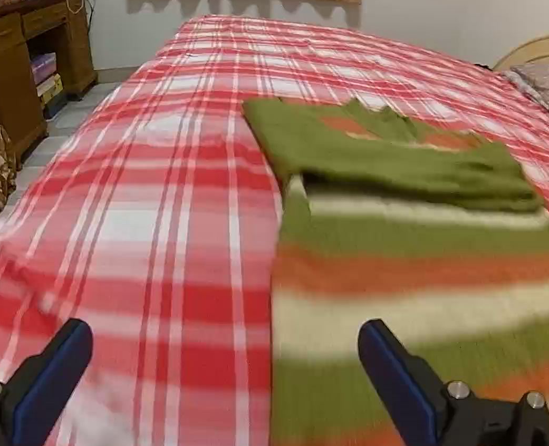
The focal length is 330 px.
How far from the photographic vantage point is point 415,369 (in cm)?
8.1

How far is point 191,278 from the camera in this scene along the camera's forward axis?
0.649ft

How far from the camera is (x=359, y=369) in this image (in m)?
0.17

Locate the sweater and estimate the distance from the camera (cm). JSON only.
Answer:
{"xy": [416, 249], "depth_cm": 24.6}

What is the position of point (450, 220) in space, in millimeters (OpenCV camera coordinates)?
(173, -3, 282)

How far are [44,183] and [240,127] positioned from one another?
0.22 metres

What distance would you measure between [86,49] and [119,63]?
279mm

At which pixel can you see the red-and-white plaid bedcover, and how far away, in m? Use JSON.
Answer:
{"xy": [148, 239], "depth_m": 0.214}

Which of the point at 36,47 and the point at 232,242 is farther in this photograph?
the point at 36,47

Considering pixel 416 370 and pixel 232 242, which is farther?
pixel 232 242

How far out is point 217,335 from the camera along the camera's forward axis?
176 mm

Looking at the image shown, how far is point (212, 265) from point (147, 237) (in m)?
0.05

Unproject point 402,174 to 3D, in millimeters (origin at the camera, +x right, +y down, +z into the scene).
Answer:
(126, -46, 297)

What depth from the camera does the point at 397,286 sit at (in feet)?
0.71

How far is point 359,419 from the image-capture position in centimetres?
15.0

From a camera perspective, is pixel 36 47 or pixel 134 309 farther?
pixel 36 47

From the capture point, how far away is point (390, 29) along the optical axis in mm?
1869

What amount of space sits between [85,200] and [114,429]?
18.5 centimetres

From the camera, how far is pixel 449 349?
0.608 feet
